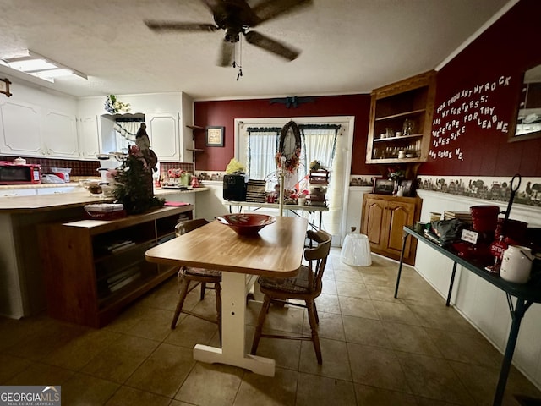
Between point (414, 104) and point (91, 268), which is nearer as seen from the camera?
point (91, 268)

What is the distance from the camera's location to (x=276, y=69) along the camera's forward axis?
2.73m

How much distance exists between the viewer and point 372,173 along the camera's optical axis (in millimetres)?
3516

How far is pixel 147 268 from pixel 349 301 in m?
2.06

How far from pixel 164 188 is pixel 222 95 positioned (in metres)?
1.85

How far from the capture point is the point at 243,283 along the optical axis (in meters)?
1.24

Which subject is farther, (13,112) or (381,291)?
(13,112)

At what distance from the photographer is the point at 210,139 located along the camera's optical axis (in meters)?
4.00

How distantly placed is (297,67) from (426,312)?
292 cm

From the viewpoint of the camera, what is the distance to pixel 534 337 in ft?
4.24

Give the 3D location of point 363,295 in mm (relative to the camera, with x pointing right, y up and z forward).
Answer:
(940, -931, 2191)

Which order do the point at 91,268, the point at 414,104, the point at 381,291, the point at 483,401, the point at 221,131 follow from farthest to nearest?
the point at 221,131
the point at 414,104
the point at 381,291
the point at 91,268
the point at 483,401

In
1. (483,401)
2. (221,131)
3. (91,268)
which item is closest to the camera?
(483,401)

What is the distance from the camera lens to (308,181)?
3578 mm

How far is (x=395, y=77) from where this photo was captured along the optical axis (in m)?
2.89

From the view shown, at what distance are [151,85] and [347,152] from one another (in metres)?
3.28

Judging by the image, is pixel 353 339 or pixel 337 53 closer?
pixel 353 339

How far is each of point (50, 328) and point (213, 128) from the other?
332 centimetres

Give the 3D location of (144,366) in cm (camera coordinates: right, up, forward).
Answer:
(-76, -99, 132)

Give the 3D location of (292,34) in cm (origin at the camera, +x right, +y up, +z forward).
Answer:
(20, 157, 202)

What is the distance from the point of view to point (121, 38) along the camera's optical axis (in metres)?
2.16

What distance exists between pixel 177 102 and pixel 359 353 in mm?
4109

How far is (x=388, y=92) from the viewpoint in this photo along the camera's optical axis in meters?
3.08
